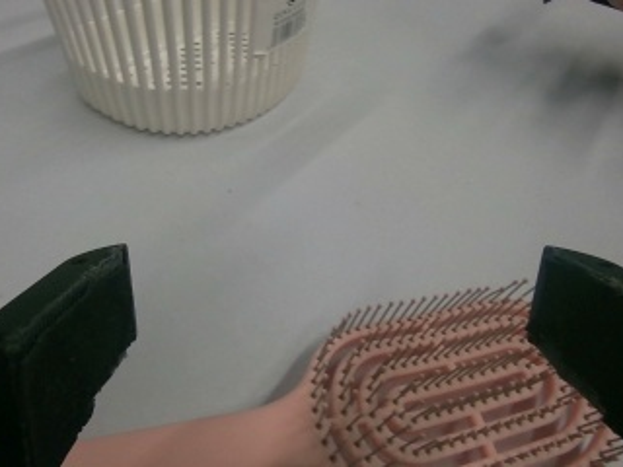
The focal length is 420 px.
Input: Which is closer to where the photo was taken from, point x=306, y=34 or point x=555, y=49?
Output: Closer: point x=306, y=34
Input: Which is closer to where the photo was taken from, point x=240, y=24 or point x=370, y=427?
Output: Closer: point x=370, y=427
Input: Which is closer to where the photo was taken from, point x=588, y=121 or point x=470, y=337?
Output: Closer: point x=470, y=337
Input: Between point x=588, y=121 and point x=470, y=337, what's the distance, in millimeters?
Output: About 240 mm apart.
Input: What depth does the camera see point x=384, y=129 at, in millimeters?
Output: Somewhere near 272 mm.
